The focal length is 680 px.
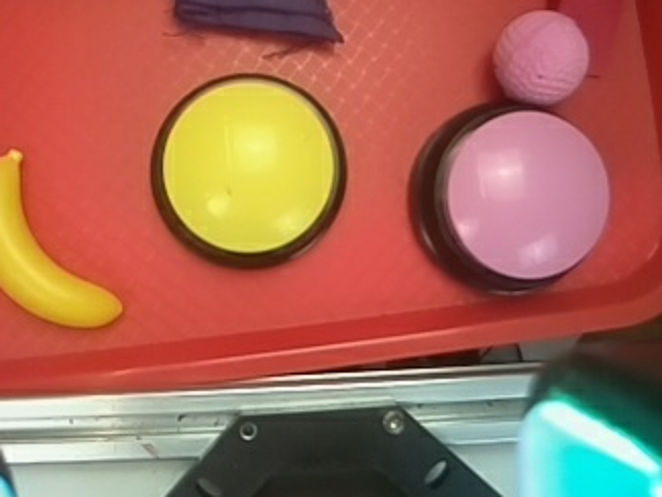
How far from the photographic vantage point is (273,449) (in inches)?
10.18

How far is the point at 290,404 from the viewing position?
0.271m

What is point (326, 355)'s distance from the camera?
28.5 centimetres

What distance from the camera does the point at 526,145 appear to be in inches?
10.81

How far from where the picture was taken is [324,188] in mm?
271

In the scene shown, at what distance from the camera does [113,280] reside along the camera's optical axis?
0.286 m

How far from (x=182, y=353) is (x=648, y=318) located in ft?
0.670

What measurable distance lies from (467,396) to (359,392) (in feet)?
0.159

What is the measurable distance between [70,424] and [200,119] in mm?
137

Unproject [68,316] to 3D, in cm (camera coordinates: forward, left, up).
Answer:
(27.0, 10.8, -2.8)

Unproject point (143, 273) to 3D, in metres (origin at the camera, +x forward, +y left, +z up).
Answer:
(0.288, 0.081, -0.011)

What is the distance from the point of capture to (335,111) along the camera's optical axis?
298 millimetres

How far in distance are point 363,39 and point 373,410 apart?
160mm

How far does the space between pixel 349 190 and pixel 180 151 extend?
0.077 m

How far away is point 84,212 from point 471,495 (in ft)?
0.643

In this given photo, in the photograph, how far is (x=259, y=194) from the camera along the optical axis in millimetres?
267

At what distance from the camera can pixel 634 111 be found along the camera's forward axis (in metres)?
0.313

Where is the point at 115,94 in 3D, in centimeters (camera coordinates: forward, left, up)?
(28.8, 9.5, 6.8)
